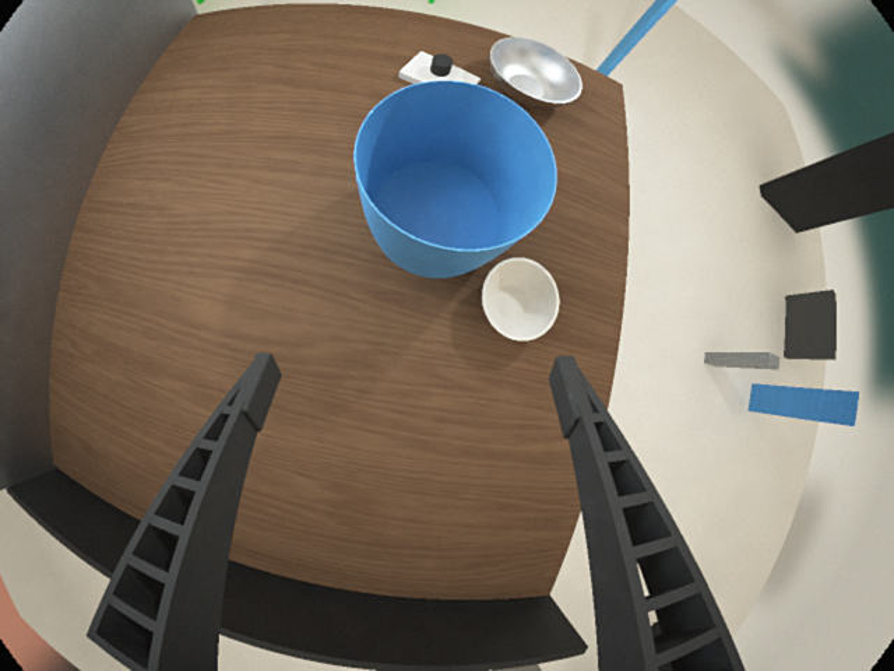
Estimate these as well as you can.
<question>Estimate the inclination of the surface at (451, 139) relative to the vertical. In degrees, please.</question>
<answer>~4°</answer>
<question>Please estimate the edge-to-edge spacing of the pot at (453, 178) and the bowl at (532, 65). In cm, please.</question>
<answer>~14.7 centimeters</answer>
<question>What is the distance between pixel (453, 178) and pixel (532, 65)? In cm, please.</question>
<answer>~32.4 centimeters</answer>
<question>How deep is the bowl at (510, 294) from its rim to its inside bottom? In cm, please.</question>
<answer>~3.9 centimeters</answer>
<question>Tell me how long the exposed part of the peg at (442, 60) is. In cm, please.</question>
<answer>~2.6 centimeters</answer>
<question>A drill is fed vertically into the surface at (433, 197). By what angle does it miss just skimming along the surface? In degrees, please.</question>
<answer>~90°</answer>
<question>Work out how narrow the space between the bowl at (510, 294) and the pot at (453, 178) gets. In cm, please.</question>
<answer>~1.1 centimeters</answer>
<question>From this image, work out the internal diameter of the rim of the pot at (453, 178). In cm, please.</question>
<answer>~20.0 centimeters</answer>
